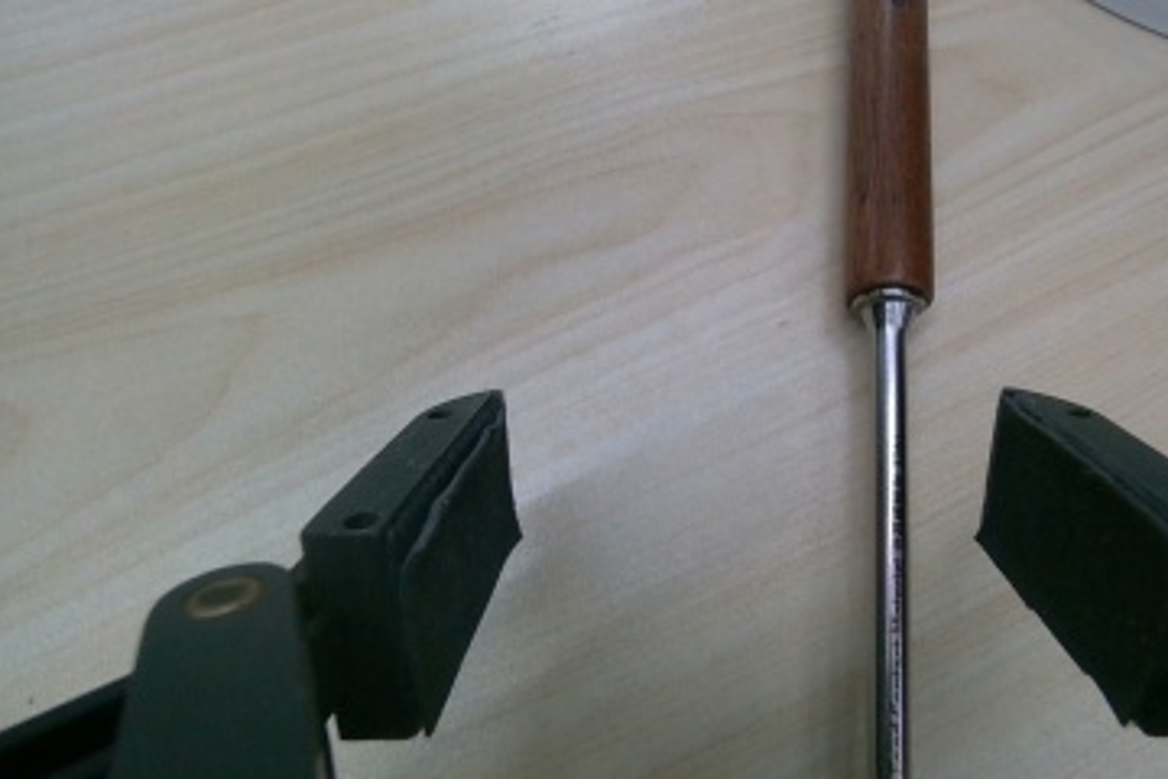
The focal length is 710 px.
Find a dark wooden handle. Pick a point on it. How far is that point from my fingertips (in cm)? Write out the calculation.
Where the fingertips would meet: at (741, 436), depth ~ 11.4 cm
Dark wooden handle: at (890, 225), depth ~ 13.9 cm
Forward = object depth - fingertip depth = 13.9 - 11.4 = 2.5 cm
Right of the fingertips ~ 3.2 cm
Down from the fingertips ~ -4.0 cm
Distance = sqrt(forward**2 + right**2 + down**2) = sqrt(2.5**2 + 3.2**2 + (-4.0)**2) = 5.7 cm
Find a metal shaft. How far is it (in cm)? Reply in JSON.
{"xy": [890, 306], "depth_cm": 13.8}
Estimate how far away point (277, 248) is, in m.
0.143
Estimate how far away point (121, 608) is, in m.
0.121
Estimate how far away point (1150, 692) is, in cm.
6.8
